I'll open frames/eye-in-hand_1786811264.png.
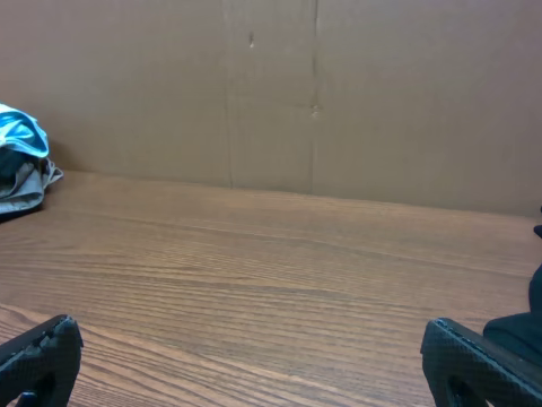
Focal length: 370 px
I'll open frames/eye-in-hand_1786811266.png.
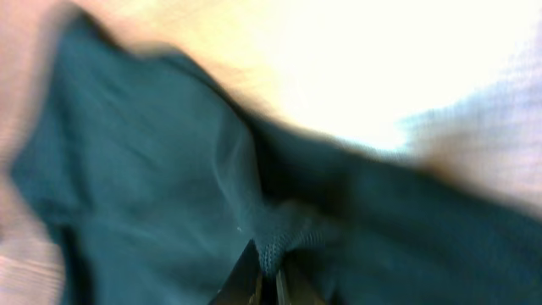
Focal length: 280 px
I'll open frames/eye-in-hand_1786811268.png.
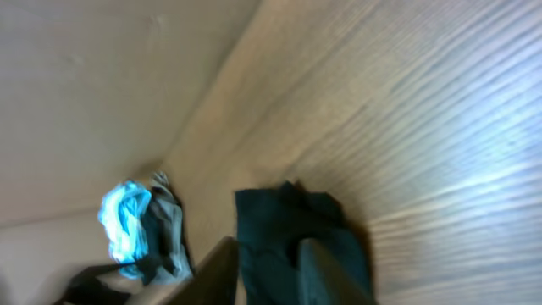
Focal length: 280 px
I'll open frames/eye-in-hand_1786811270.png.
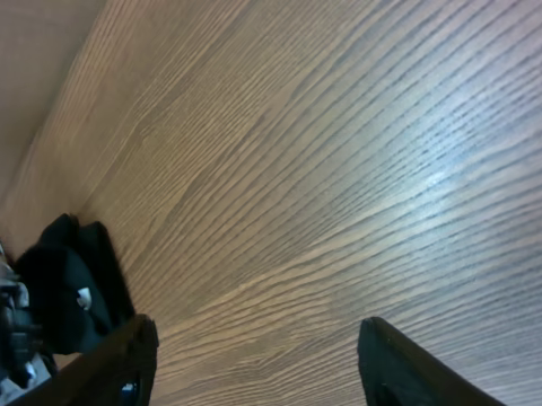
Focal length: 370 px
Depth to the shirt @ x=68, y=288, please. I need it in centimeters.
approximately 52.0cm
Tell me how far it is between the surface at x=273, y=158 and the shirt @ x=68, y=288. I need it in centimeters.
approximately 39.3cm
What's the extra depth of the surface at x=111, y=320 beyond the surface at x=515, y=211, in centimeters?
approximately 24.7cm
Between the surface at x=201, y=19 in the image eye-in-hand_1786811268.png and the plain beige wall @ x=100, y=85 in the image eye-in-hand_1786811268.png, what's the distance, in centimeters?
approximately 22.4cm
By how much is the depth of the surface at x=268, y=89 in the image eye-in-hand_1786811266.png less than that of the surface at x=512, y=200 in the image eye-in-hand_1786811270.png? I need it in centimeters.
6.6cm
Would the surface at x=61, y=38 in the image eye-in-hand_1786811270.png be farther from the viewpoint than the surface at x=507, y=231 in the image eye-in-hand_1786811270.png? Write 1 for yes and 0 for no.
1
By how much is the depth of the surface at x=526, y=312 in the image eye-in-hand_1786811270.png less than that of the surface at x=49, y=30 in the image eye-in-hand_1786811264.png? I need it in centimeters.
40.4cm
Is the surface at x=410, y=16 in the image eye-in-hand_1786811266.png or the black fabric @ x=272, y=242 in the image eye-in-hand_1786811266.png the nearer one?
the black fabric @ x=272, y=242 in the image eye-in-hand_1786811266.png
